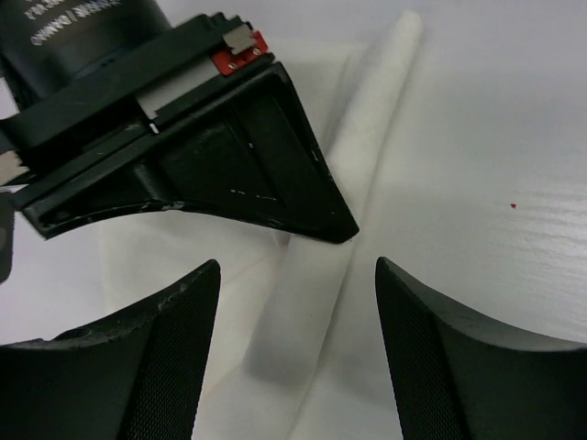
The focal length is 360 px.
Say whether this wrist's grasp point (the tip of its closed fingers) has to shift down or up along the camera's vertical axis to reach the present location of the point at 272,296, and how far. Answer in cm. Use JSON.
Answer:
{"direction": "down", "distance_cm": 1.9}

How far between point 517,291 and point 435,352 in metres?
0.082

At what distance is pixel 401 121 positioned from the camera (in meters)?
0.181

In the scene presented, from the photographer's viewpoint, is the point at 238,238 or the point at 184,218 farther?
the point at 184,218

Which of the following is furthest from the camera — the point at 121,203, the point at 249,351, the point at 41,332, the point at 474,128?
the point at 41,332

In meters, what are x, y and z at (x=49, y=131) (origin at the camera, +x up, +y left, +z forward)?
(0.027, 0.073, 0.105)

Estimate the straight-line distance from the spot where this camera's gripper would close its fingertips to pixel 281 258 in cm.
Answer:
5.4

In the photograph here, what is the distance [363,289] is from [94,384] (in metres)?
0.134

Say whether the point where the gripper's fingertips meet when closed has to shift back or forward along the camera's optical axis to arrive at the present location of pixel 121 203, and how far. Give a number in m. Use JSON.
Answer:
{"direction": "back", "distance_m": 0.030}

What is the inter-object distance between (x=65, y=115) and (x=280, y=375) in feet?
0.474

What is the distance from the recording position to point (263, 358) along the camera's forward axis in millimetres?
183

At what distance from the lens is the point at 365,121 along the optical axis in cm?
17.4

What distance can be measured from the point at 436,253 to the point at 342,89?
0.104m

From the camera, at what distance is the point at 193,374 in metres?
0.113

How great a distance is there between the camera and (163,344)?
3.54 inches

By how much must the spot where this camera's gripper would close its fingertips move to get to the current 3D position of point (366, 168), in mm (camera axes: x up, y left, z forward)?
(44, -34, 23)

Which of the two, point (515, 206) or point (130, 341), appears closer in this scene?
point (130, 341)

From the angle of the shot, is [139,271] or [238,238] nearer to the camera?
[238,238]

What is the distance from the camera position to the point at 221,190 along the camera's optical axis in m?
0.134

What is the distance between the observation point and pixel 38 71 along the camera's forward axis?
0.115 metres

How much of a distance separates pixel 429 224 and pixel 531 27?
0.319 ft

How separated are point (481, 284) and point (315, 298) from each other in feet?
0.241

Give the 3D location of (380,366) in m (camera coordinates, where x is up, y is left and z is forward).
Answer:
(-0.067, -0.038, 0.166)

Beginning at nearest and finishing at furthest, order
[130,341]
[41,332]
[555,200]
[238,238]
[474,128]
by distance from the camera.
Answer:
[130,341], [555,200], [474,128], [238,238], [41,332]

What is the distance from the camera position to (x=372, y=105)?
175 millimetres

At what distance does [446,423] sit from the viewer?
79 millimetres

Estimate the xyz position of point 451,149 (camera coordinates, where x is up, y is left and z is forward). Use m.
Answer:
(0.033, -0.071, 0.166)
